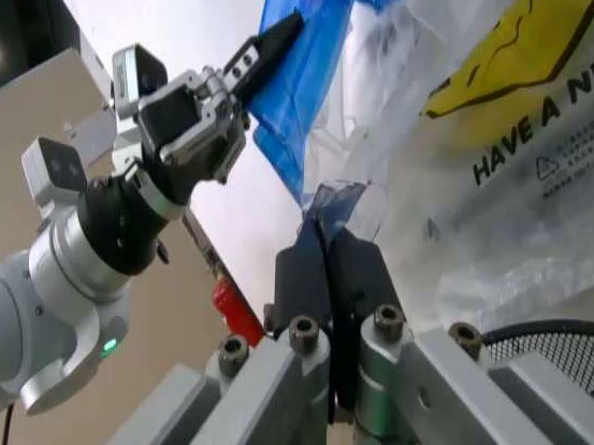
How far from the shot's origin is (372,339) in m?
0.09

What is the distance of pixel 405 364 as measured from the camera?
84mm

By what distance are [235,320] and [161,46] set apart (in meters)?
0.59

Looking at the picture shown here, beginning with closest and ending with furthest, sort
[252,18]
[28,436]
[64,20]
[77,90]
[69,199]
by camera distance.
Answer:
[69,199], [252,18], [28,436], [77,90], [64,20]

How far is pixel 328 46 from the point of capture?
0.24m

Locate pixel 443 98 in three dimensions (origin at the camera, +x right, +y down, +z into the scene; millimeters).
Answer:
(144, -92, 351)

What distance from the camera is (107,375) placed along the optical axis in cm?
184.9

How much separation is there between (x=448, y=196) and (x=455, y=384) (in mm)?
336

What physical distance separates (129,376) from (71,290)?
6.245 feet

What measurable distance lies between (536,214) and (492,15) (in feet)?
0.47

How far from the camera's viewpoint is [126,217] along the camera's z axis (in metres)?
0.26

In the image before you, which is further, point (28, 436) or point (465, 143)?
point (28, 436)

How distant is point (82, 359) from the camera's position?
0.28 metres

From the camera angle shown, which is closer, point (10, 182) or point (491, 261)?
point (491, 261)

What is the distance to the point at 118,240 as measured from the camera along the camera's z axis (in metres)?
0.26

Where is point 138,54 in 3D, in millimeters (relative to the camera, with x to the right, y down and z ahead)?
(-121, -96, 261)

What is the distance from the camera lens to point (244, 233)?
833mm

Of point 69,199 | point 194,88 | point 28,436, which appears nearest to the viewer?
point 194,88

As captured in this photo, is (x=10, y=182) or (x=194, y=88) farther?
(x=10, y=182)

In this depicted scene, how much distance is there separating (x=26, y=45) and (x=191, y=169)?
4670mm

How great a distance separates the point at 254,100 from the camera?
0.837 ft

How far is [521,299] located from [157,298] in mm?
2029

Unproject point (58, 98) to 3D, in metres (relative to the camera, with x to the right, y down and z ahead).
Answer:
(-1.451, -0.566, 2.056)
